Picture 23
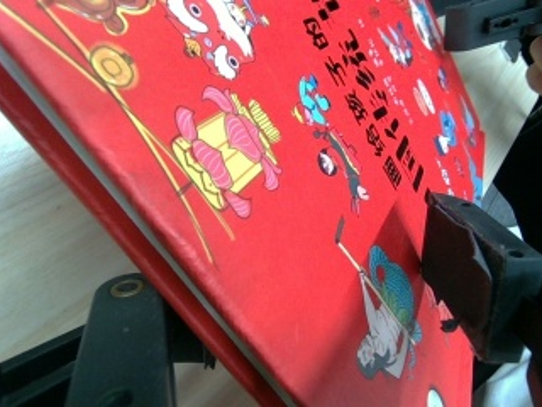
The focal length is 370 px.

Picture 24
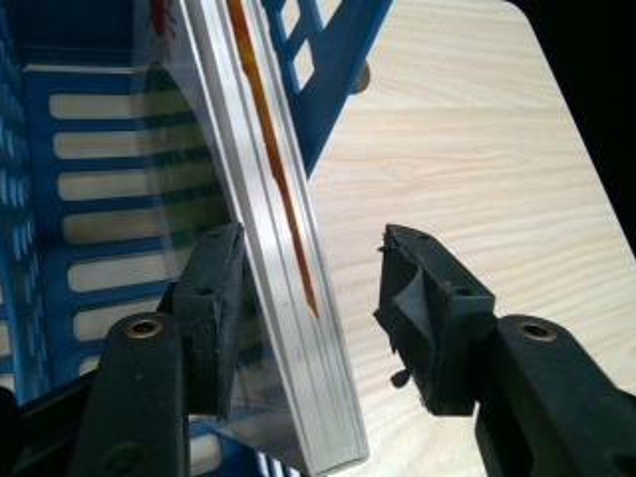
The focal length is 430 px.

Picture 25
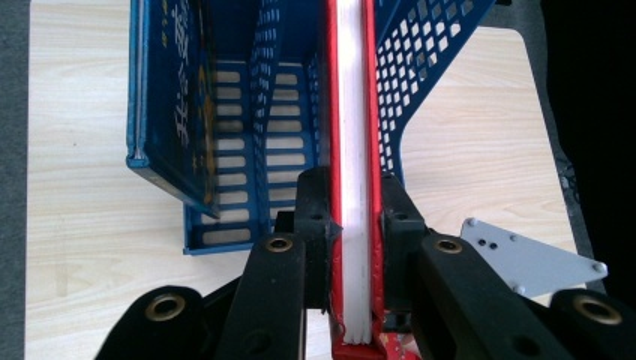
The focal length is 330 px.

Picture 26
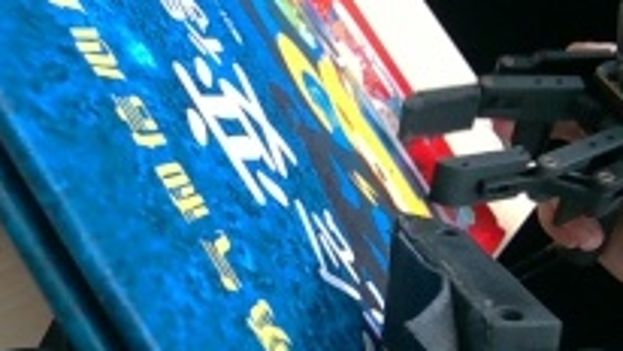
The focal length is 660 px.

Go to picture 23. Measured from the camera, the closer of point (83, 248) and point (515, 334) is point (515, 334).
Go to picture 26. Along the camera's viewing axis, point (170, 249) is 3.0 inches out.
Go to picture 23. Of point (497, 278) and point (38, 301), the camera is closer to point (497, 278).
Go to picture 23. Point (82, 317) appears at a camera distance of 4.4 inches.
